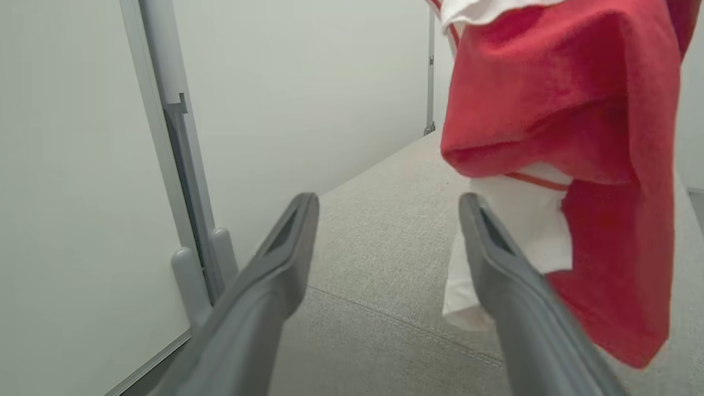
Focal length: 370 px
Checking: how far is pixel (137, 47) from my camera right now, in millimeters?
Roughly 570 millimeters from the viewpoint.

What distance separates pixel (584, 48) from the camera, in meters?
Estimated at 0.12 meters.

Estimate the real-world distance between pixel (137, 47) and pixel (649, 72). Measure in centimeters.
My estimate is 65 centimeters.

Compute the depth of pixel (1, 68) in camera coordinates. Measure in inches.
18 inches from the camera.

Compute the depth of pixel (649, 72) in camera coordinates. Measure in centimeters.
11 centimeters or so.

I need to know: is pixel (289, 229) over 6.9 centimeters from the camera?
yes

